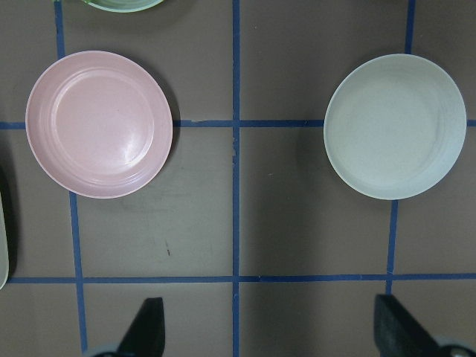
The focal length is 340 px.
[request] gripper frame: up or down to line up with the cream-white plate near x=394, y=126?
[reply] up
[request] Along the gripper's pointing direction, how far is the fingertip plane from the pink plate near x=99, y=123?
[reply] about 344 mm
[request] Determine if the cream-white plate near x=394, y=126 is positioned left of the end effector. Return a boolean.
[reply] false
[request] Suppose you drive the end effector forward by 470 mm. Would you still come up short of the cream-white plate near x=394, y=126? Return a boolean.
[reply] false
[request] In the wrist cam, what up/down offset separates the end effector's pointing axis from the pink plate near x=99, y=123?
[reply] 99 mm up
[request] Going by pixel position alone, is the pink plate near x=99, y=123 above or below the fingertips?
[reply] above
